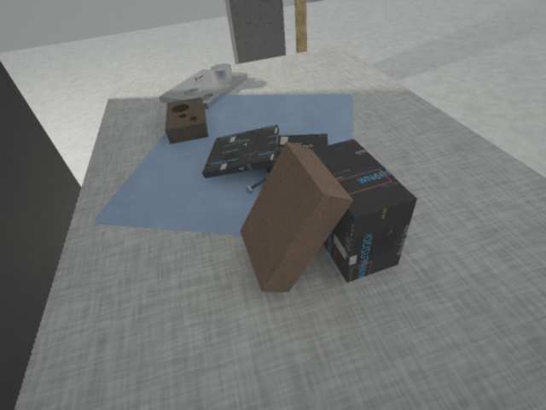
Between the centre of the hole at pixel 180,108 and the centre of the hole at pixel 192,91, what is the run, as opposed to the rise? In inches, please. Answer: Around 4.6 in.
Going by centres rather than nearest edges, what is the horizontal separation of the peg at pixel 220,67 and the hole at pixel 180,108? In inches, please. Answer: Around 7.1 in.
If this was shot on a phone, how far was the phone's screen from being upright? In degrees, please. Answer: Around 42°.
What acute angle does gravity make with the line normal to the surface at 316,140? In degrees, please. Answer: Around 0°.
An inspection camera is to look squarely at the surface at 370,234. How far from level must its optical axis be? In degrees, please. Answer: Around 0°.
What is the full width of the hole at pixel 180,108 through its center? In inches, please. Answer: Around 1.4 in.
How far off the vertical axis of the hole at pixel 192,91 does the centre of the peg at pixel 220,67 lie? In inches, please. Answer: Around 3.3 in.
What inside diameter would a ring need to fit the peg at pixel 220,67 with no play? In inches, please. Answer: Around 1.9 in.
